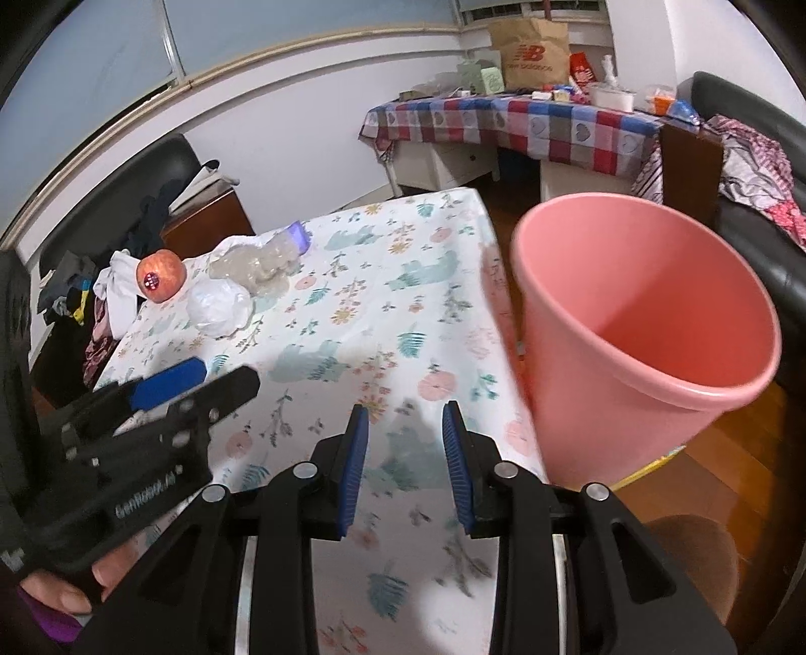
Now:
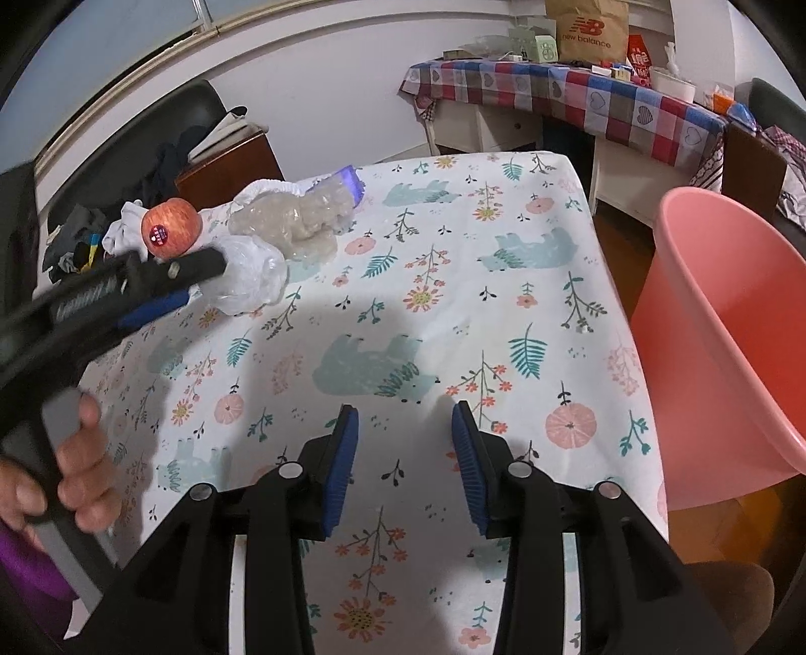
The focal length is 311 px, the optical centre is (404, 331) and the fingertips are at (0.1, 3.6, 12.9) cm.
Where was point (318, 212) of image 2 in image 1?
[273, 260]
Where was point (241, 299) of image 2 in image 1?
[219, 325]
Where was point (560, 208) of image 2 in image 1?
[455, 234]
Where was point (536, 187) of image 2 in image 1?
[441, 220]
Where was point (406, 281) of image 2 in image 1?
[334, 305]
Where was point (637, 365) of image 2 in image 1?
[492, 339]
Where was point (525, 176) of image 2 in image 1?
[435, 212]
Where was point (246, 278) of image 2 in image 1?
[223, 310]
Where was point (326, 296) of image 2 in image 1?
[280, 320]
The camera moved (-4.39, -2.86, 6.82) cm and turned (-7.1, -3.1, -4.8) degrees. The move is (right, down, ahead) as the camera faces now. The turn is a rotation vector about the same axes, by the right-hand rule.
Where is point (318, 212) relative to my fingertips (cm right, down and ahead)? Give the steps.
In image 1: (273, 260)
Lens distortion: too large to triangulate
Estimated depth ≈ 20.7 cm
Right of the camera ≈ -6.2 cm
Down from the camera ≈ -8.6 cm
From the fingertips = (right, down, depth) − fingertips = (-6.2, -8.6, 20.7) − (0.1, 3.6, 12.9) = (-6.3, -12.2, 7.8) cm
Is that point where the fingertips would close? no
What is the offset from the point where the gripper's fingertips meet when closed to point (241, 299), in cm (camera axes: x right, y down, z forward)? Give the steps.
In image 1: (219, 325)
Lens distortion: noticeable, but triangulation still works here
Without the rotation = (219, 325) rotated by (7.1, 3.1, 4.8) degrees = (242, 272)
Disparity in y = 272 − 299 = -27 px
Pixels from centre = 272 − 331 = -59 px
Depth = (focal length × move down − pixels from centre × move ahead) ÷ disparity = (311 × (-2.86) − (-59) × 6.82) ÷ (-27) = (-889.46 − (-402.38)) ÷ (-27) = -487.08 ÷ (-27) = 18.0 cm
Right of the camera ≈ -10.6 cm
Down from the camera ≈ -2.1 cm
From the fingertips = (right, down, depth) − fingertips = (-10.6, -2.1, 18.0) − (0.1, 3.6, 12.9) = (-10.7, -5.7, 5.1) cm
Is that point where the fingertips would close? no
